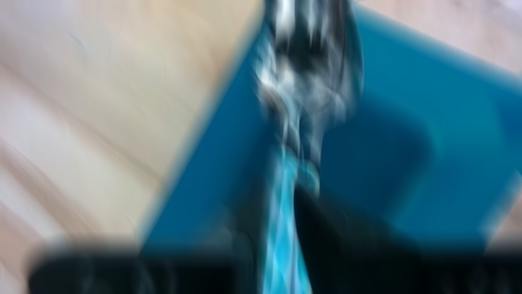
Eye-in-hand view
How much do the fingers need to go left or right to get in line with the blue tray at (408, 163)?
Right 84 millimetres
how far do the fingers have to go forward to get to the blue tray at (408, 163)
About 57 millimetres
